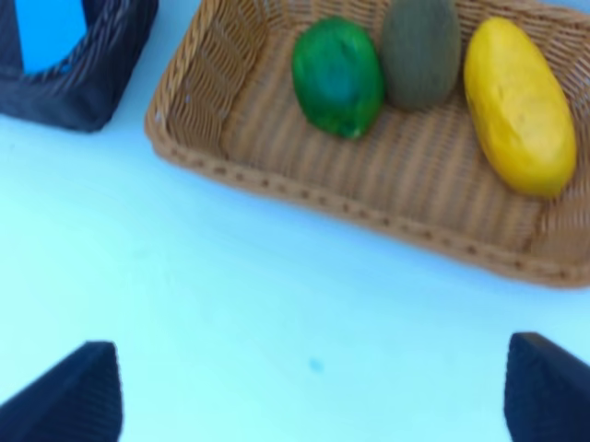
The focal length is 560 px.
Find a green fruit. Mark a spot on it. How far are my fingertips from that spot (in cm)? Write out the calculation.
Where the fingertips would meet: pixel (308, 362), depth ≈ 12.0 cm
Green fruit: pixel (338, 85), depth ≈ 38.8 cm
Ahead = object depth - fingertip depth = 38.8 - 12.0 = 26.8 cm
Right of the fingertips ≈ 2.6 cm
Down from the fingertips ≈ -12.5 cm
Straight-line distance = √(ahead² + right² + down²) = √(26.8² + 2.6² + (-12.5)²) = 29.7 cm
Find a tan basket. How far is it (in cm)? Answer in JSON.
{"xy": [417, 181], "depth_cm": 42.4}
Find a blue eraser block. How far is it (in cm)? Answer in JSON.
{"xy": [52, 25], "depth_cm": 42.3}
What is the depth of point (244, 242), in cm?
41.0
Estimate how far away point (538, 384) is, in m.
0.101
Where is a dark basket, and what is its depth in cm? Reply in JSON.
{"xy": [75, 96], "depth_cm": 37.8}
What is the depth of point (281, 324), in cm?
38.9
